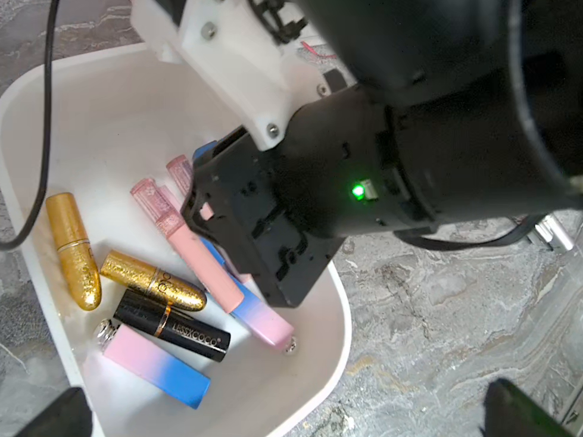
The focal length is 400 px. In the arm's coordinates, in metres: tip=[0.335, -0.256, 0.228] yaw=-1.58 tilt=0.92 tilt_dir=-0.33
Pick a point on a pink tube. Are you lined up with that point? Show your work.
Pink tube: at (157, 206)
Going straight down, the gripper lands at: (173, 365)
Error right in the image: about -0.021 m
Error up in the image: about 0.098 m
Image right, in the arm's axes = (cos(yaw), sin(yaw)) = (cos(-1.58), sin(-1.58)) = (-0.009, -1.000)
Image up, in the arm's axes = (-sin(yaw), cos(yaw)) = (1.000, -0.009)
Move = error right * image right + error up * image up = -0.021 * (-0.009, -1.000) + 0.098 * (1.000, -0.009) = (0.098, 0.020) m
Target = tip + move = (0.335, -0.256) + (0.098, 0.020) = (0.433, -0.236) m
Distance to move = sqrt(0.098^2 + 0.020^2) = 0.100 m
Lined up (within 0.02 m)? 0.100 >= 0.02, so no
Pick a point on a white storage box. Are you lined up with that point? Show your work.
White storage box: at (137, 112)
Going straight down, the gripper lands at: (173, 365)
Error right in the image: about -0.044 m
Error up in the image: about 0.172 m
Image right, in the arm's axes = (cos(yaw), sin(yaw)) = (cos(-1.58), sin(-1.58)) = (-0.009, -1.000)
Image up, in the arm's axes = (-sin(yaw), cos(yaw)) = (1.000, -0.009)
Move = error right * image right + error up * image up = -0.044 * (-0.009, -1.000) + 0.172 * (1.000, -0.009) = (0.172, 0.042) m
Target = tip + move = (0.335, -0.256) + (0.172, 0.042) = (0.507, -0.214) m
Distance to move = sqrt(0.172^2 + 0.042^2) = 0.177 m
Lined up (within 0.02 m)? 0.177 >= 0.02, so no
